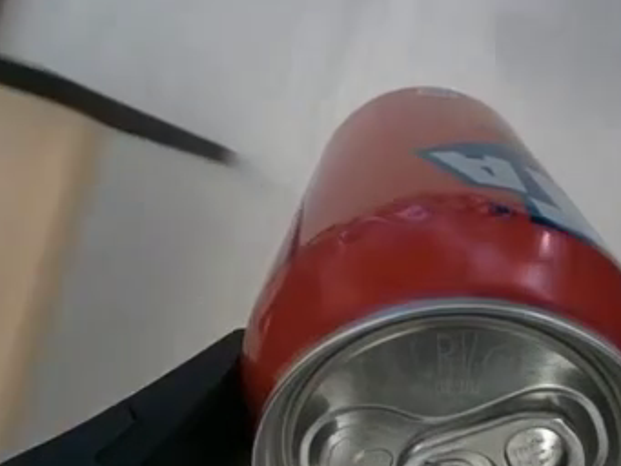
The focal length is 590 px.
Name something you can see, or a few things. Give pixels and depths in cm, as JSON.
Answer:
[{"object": "red can", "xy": [468, 292], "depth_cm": 8.1}]

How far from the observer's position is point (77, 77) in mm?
429

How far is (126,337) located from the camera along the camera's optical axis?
0.415 m

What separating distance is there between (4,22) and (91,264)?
0.611 feet

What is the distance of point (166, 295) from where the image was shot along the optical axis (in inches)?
16.12

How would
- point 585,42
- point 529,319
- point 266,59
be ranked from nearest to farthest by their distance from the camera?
point 529,319, point 585,42, point 266,59

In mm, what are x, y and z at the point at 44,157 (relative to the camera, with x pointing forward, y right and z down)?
(265, -114, -32)

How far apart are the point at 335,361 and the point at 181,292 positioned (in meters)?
0.335

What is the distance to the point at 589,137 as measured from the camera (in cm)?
35.2

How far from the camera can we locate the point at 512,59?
36.5 cm

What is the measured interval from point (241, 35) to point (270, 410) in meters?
0.356

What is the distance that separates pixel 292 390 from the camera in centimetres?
8.6

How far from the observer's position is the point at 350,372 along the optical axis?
86mm

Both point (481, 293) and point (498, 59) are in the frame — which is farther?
point (498, 59)

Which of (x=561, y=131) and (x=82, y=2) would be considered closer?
(x=561, y=131)

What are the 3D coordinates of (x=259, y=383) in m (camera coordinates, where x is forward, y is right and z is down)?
(0.089, -0.008, 0.023)

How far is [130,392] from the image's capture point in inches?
16.27
